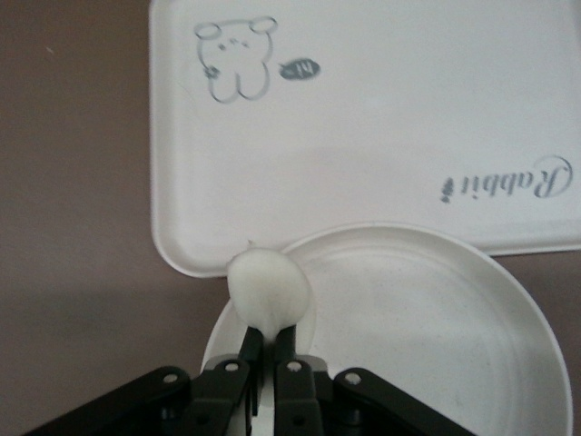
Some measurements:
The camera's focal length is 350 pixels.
From the camera, how far is point column 501, row 102 (centimeters)? Leave out the unit. 23.7
depth from camera for point column 391, row 73
I need it in centimeters. Leave out the unit. 24.4
Where along the depth axis is point column 553, row 66, counting from the camera (centimeters)? Leave out the unit. 23.8
How far is point column 359, row 97 from where the picture was taken (centimeters)? Leave out the unit. 24.3
Does point column 257, row 36 lie beyond 10 cm of the camera? Reply YES or NO. YES
Distance of point column 263, row 211 from the lens (centimeters)? Leave out the unit. 23.6
Give the depth of point column 19, row 171 relative to the camera. I need it in centimeters. Leave out the unit. 25.1
